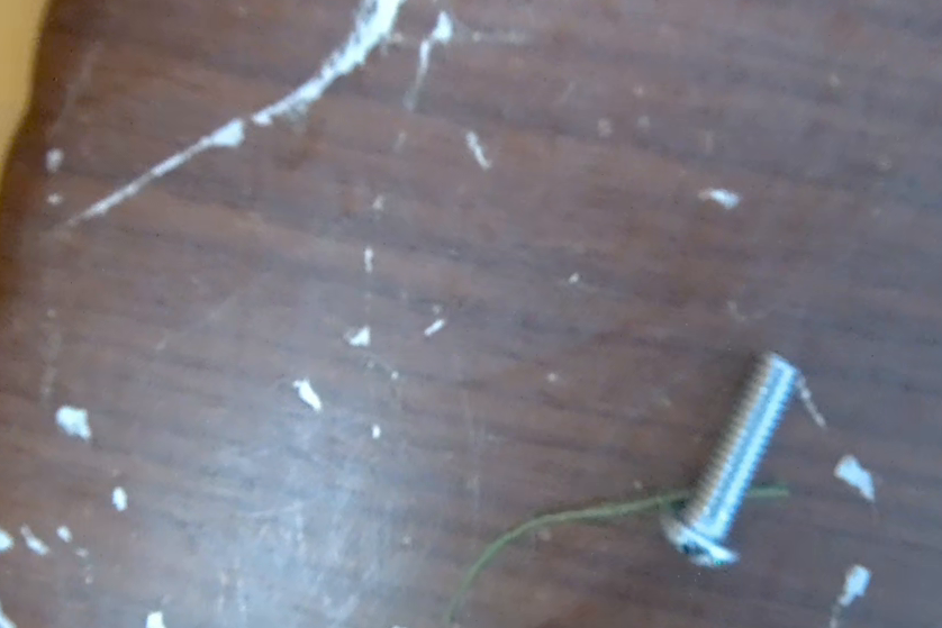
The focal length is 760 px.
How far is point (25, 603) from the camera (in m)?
0.102
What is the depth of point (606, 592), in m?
0.095
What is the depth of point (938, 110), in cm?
8.2
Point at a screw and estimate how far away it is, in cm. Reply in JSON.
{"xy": [694, 522], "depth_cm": 8.8}
